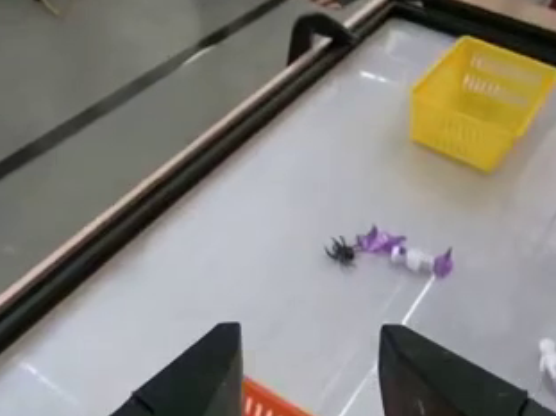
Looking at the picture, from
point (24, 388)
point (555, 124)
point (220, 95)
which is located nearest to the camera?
point (24, 388)

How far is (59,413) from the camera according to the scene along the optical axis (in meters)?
0.36

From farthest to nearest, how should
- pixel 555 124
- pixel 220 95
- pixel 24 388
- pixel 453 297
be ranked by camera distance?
pixel 220 95 → pixel 555 124 → pixel 453 297 → pixel 24 388

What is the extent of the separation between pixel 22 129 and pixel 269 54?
99.0 cm

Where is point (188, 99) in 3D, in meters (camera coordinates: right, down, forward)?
(-0.322, -0.387, 2.096)

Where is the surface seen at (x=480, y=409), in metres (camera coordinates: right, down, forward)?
(0.025, 0.025, 0.071)

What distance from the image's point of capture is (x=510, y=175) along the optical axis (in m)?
0.57

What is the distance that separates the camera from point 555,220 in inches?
20.99

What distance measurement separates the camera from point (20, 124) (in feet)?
6.32

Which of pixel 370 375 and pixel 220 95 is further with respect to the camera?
pixel 220 95

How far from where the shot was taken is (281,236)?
0.49 m

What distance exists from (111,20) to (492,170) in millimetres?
2219

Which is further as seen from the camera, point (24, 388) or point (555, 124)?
point (555, 124)

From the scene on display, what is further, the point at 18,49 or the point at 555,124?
the point at 18,49

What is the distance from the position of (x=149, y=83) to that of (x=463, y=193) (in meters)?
1.78

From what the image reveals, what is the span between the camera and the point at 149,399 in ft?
0.24

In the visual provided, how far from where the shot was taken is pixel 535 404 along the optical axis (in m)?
0.07

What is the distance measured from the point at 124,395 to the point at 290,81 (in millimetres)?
395

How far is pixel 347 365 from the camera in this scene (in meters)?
0.40

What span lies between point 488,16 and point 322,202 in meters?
0.44

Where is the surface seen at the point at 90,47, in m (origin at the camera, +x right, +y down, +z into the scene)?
(-0.740, -0.630, 2.298)

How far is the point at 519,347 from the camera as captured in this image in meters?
0.43

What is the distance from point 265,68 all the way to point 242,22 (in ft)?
1.25
